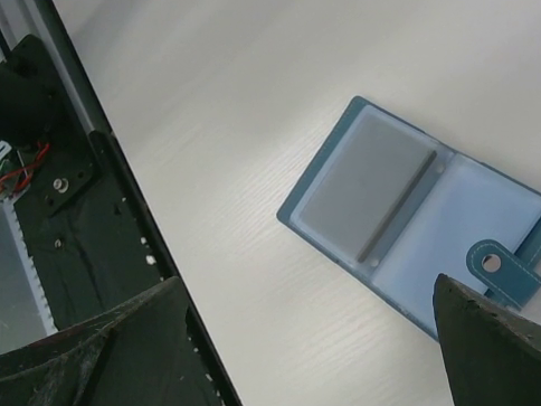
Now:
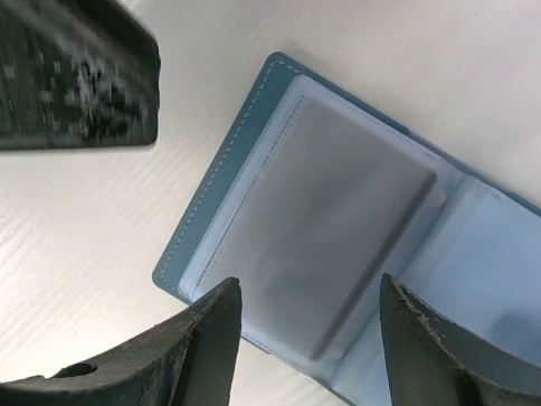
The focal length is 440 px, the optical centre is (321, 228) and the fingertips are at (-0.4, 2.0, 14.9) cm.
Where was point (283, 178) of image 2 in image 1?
[352, 157]
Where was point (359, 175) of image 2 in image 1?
[392, 154]
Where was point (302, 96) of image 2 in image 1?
[366, 115]
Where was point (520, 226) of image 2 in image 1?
[486, 180]
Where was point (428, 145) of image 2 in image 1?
[433, 137]
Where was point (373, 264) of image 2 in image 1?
[396, 207]
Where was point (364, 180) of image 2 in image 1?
[395, 157]
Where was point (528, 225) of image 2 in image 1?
[491, 179]
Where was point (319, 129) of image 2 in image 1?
[372, 131]
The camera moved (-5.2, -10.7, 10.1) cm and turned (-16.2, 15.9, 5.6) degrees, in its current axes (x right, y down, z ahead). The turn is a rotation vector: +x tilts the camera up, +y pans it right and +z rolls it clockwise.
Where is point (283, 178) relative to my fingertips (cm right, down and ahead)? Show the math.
Match in image 1: (352, 157)
Lens distortion: small
Corrected for the turn = (352, 157) rotated by (16.2, -15.9, -5.6) degrees = (210, 19)
Disparity in y = 19 - 178 = -159 px
Pixels from centre = 19 - 228 = -209 px
Depth = (focal length * move down - pixels from centre * move ahead) / disparity = (440 * (-10.7) - (-209) * 10.1) / (-159) = (-4708 - (-2110.9)) / (-159) = -2597.1 / (-159) = 16.3 cm
Right of the camera = (x - centre x) * depth / focal length = (283 - 321) * 16.3 / 440 = -1.4 cm
Down from the camera = (y - centre y) * depth / focal length = (178 - 228) * 16.3 / 440 = -1.9 cm
Offset = (right, down, depth) - fingertips = (-1.4, -1.9, 16.3) - (-0.4, 2.0, 14.9) = (-1.0, -3.9, 1.4) cm
Would closing now pinch that exact spot? no
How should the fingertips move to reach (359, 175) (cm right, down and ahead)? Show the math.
Match in image 1: (392, 154)
Lens distortion: small
Corrected for the turn = (392, 154) rotated by (16.2, -15.9, -5.6) degrees = (254, 15)
Disparity in y = 15 - 175 = -160 px
Pixels from centre = 15 - 228 = -213 px
Depth = (focal length * move down - pixels from centre * move ahead) / disparity = (440 * (-10.7) - (-213) * 10.1) / (-160) = (-4708 - (-2151.3)) / (-160) = -2556.7 / (-160) = 16.0 cm
Right of the camera = (x - centre x) * depth / focal length = (359 - 321) * 16.0 / 440 = 1.4 cm
Down from the camera = (y - centre y) * depth / focal length = (175 - 228) * 16.0 / 440 = -1.9 cm
Offset = (right, down, depth) - fingertips = (1.4, -1.9, 16.0) - (-0.4, 2.0, 14.9) = (1.8, -3.9, 1.1) cm
Would closing now pinch that exact spot? no
